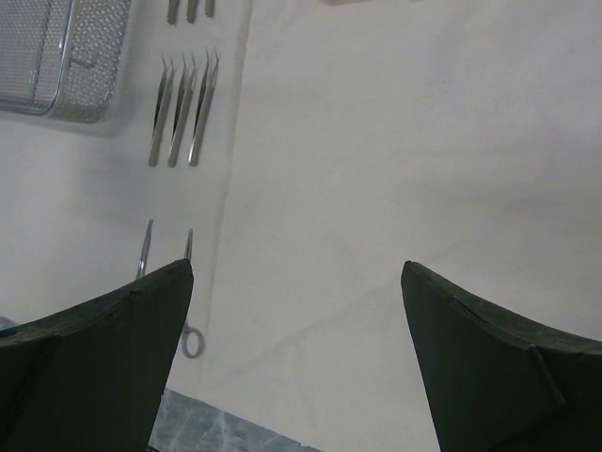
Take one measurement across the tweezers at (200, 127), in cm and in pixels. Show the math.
Real span ≈ 10.8 cm
Opposite edges: (194, 166), (212, 61)
Apparent span = √((212 − 194)² + (166 − 61)²) = 107 px
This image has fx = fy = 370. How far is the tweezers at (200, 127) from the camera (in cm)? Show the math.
Depth = focal length × real span ÷ apparent span = 370 × 10.8 ÷ 107 = 37.3 cm
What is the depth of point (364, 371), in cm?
29.9
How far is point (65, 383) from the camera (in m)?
0.073
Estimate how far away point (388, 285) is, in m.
0.294
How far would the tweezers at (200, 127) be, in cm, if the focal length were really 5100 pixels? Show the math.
Depth = focal length × real span ÷ apparent span = 5100 × 10.8 ÷ 107 = 514.8 cm
